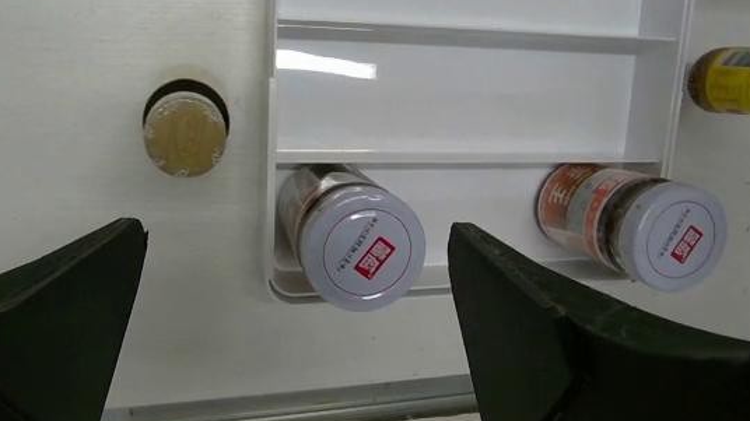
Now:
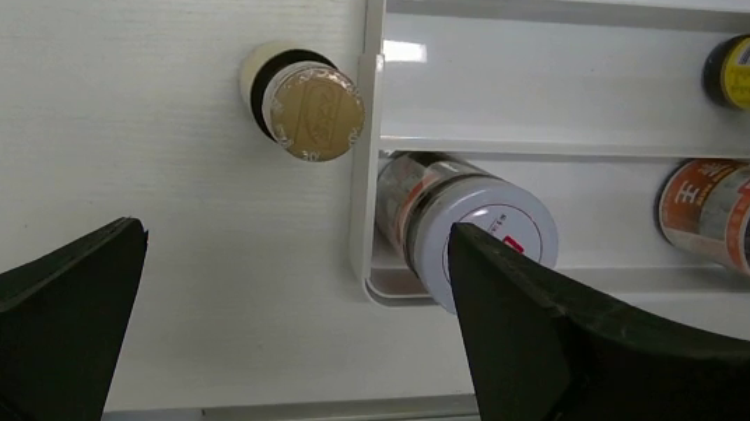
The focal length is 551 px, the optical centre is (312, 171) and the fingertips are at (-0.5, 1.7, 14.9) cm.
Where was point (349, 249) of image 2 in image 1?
[257, 253]
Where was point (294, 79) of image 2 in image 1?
[163, 109]
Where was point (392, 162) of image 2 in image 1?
[295, 173]
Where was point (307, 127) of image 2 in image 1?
[176, 149]
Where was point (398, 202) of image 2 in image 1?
[294, 209]
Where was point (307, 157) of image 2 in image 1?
[177, 174]
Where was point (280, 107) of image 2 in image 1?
[151, 133]
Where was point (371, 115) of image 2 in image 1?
[266, 132]
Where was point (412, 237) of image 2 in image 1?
[300, 240]
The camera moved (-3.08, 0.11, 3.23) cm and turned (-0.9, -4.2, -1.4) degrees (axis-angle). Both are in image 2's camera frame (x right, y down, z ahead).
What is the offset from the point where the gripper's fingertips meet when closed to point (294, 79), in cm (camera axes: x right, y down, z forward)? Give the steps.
In image 1: (163, 109)
Lens distortion: small
With the camera's turn undone = (163, 109) rotated by (0.9, 4.2, 1.4) degrees = (207, 98)
Disparity in x = 207 − 294 = -87 px
Pixels from centre = 207 − 312 = -105 px
Depth = (focal length × move right − pixels from centre × move ahead) ÷ disparity = (551 × (-3.08) − (-105) × 3.23) ÷ (-87) = (-1697.08 − (-339.15)) ÷ (-87) = -1357.93 ÷ (-87) = 15.6 cm
Right of the camera = (x − centre x) × depth ÷ focal length = (294 − 312) × 15.6 ÷ 551 = -0.5 cm
Down from the camera = (y − centre y) × depth ÷ focal length = (79 − 171) × 15.6 ÷ 551 = -2.6 cm
From the fingertips = (right, down, depth) − fingertips = (-0.5, -2.6, 15.6) − (-0.5, 1.7, 14.9) = (0.0, -4.3, 0.7) cm
Between the fingers? no
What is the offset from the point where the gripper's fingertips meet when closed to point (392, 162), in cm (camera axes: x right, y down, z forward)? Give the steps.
In image 1: (295, 173)
Lens distortion: small
With the camera's turn undone = (295, 173) rotated by (0.9, 4.2, 1.4) degrees = (335, 164)
Disparity in x = 335 − 392 = -57 px
Pixels from centre = 335 − 312 = 23 px
Depth = (focal length × move right − pixels from centre × move ahead) ÷ disparity = (551 × (-3.08) − 23 × 3.23) ÷ (-57) = (-1697.08 − 74.29) ÷ (-57) = -1771.37 ÷ (-57) = 31.1 cm
Right of the camera = (x − centre x) × depth ÷ focal length = (392 − 312) × 31.1 ÷ 551 = 4.5 cm
Down from the camera = (y − centre y) × depth ÷ focal length = (162 − 171) × 31.1 ÷ 551 = -0.5 cm
From the fingertips = (right, down, depth) − fingertips = (4.5, -0.5, 31.1) − (-0.5, 1.7, 14.9) = (5.0, -2.2, 16.2) cm
Between the fingers? no
